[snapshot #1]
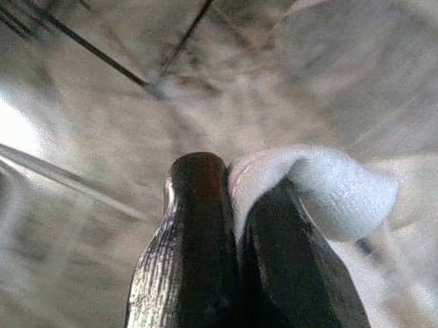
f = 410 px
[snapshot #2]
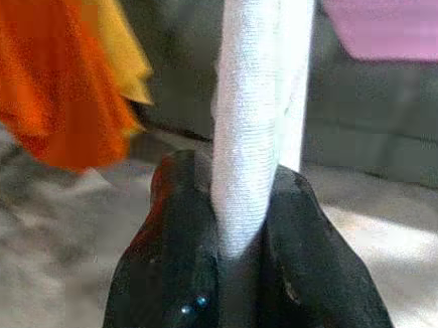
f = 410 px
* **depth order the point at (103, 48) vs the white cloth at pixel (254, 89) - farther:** point at (103, 48)
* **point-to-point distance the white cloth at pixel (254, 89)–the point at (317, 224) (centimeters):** 2.3
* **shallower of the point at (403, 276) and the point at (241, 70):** point at (241, 70)
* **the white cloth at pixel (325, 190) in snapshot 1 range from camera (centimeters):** 8.8
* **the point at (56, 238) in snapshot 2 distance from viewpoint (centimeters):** 99.0
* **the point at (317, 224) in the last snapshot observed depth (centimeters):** 6.6
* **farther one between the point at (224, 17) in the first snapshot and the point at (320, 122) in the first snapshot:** point at (224, 17) in the first snapshot
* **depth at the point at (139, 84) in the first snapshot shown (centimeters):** 119.0
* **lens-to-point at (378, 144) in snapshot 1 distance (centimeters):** 81.3
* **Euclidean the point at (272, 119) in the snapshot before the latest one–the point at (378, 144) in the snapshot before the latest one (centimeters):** 22.9
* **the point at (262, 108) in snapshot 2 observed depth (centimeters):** 6.4
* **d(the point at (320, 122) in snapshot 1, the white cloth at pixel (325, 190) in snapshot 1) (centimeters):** 80.9
